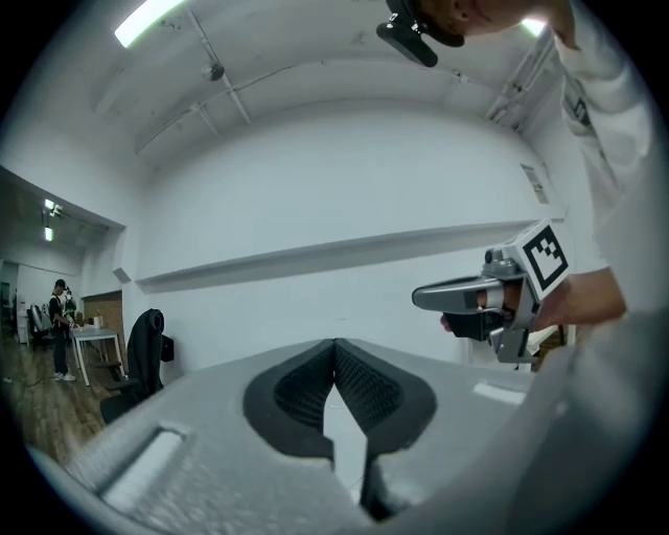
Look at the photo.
Point (x=390, y=212) has a depth from the camera of 100.3 cm.
Point (x=228, y=193) is at a depth of 113.9 cm.
The straight-line distance between point (x=254, y=299) and point (x=370, y=332) is 90.2 cm.
Taking depth into account, point (x=395, y=235) and the bare wall at (x=314, y=178) are 72.8 cm apart.
In this image, the depth of the bare wall at (x=314, y=178) is roughly 108.8 cm.
Measured in 3D, the distance from point (x=305, y=227) to point (x=228, y=193) is 80.8 cm.
Judging by eye, point (x=370, y=332) is 102.6 cm from the camera.
